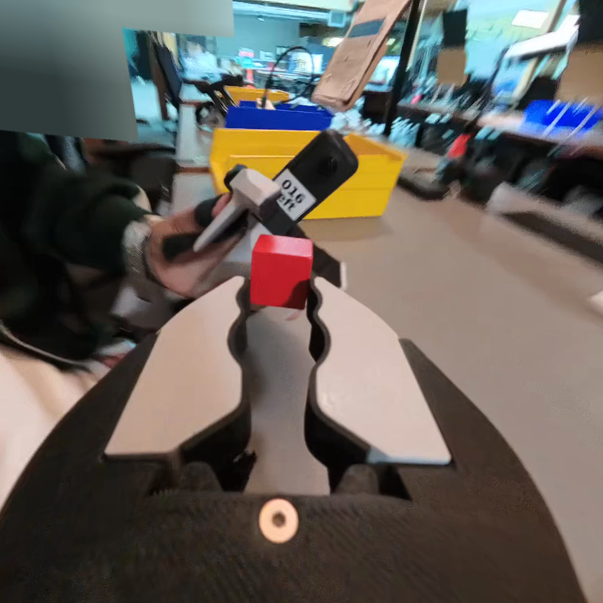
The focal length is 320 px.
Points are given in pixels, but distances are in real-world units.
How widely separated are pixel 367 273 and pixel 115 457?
37.8 cm

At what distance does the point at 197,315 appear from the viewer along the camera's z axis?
102mm

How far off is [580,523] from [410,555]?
226 millimetres

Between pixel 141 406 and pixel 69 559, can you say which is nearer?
pixel 69 559

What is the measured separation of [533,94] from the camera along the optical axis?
9.711 feet

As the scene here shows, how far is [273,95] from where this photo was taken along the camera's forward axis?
1282 mm

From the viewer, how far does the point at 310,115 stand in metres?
0.835

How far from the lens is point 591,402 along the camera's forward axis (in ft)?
0.900

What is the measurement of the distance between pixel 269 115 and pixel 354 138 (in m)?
0.309

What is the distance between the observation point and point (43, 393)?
0.723 ft

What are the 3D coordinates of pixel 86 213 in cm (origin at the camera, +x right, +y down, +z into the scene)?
(-20.5, -8.6, 29.0)

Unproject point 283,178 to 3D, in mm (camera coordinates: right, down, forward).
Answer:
(-17, -112, 284)

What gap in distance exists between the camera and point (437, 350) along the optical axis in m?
0.308

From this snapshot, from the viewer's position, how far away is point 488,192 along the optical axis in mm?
678

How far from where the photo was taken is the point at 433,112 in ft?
8.154

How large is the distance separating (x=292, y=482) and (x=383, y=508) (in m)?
0.166

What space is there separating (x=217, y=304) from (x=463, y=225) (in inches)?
22.33

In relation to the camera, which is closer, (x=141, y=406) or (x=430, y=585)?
(x=430, y=585)

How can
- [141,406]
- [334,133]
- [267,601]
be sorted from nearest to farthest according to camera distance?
[267,601], [141,406], [334,133]

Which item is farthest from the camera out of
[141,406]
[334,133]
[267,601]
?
[334,133]

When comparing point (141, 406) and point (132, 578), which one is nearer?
point (132, 578)

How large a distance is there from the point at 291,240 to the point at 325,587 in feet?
0.398

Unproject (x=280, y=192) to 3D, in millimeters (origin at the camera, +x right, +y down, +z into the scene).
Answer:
(-12, -58, 167)
